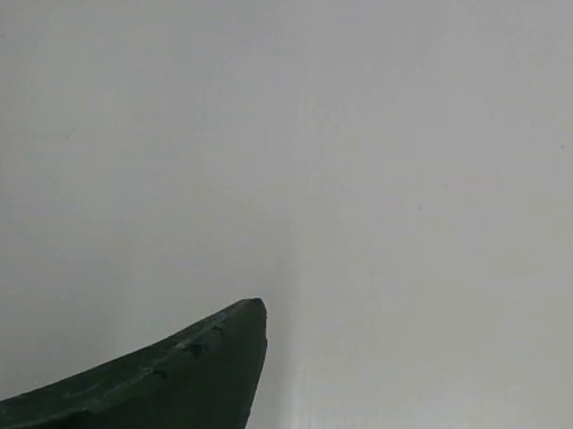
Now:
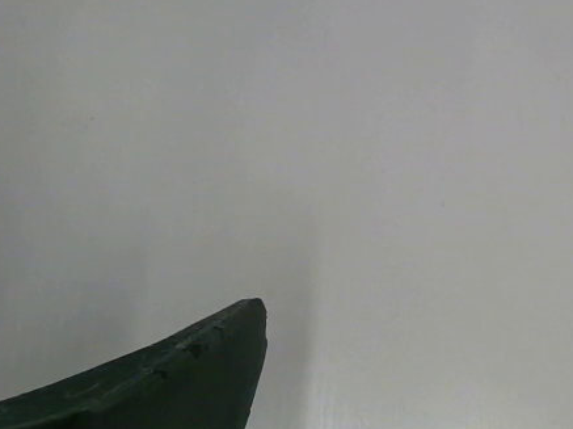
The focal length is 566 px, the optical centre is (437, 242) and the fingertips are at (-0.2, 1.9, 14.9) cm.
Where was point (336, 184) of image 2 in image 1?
[308, 189]
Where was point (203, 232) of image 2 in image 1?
[173, 239]
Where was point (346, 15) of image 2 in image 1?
[319, 22]
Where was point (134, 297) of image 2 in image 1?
[103, 304]
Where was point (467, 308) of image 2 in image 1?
[446, 309]
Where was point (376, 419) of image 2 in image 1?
[360, 416]
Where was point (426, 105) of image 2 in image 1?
[399, 109]
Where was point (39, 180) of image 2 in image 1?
[9, 191]
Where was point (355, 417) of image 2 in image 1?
[339, 415]
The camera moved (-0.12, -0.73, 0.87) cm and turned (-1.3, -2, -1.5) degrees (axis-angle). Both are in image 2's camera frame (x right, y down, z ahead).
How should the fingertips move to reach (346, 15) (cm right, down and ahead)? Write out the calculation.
In image 1: (319, 22)
Lens distortion: small
With the camera's turn undone = (319, 22) rotated by (1.3, 2, 1.5) degrees = (344, 6)
Disparity in y = 6 - 15 = -9 px, too small to triangulate
Depth by eye ≈ 33.6 cm
Right of the camera = (x - centre x) * depth / focal length = (346 - 437) * 33.6 / 566 = -5.4 cm
Down from the camera = (y - centre y) * depth / focal length = (15 - 242) * 33.6 / 566 = -13.5 cm
From the fingertips = (right, down, depth) - fingertips = (-5.4, -13.5, 33.6) - (-0.2, 1.9, 14.9) = (-5.2, -15.4, 18.7) cm
Is that point where the fingertips would close? no
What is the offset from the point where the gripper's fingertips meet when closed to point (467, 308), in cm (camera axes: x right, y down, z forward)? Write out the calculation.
In image 1: (446, 309)
Lens distortion: small, but there's too little parallax to triangulate reliably
Depth by eye ≈ 32.2 cm
Right of the camera = (x - centre x) * depth / focal length = (467 - 437) * 32.2 / 566 = 1.7 cm
Down from the camera = (y - centre y) * depth / focal length = (308 - 242) * 32.2 / 566 = 3.8 cm
From the fingertips = (right, down, depth) - fingertips = (1.7, 3.8, 32.2) - (-0.2, 1.9, 14.9) = (1.9, 1.9, 17.3) cm
Is that point where the fingertips would close? no
